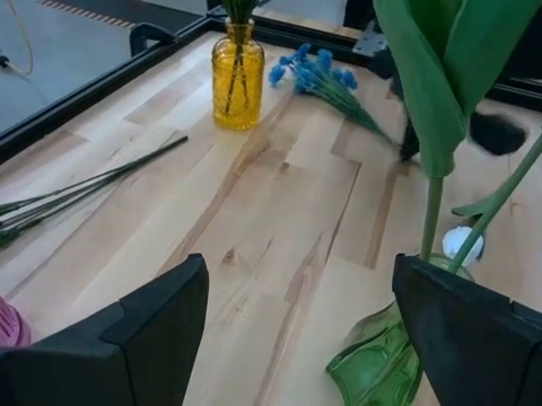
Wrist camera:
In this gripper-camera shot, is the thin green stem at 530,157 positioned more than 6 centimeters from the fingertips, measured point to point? Yes
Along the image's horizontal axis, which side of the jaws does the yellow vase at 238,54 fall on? Left
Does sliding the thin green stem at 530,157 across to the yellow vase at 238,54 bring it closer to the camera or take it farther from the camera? Farther
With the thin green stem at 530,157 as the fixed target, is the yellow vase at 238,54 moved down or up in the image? Down
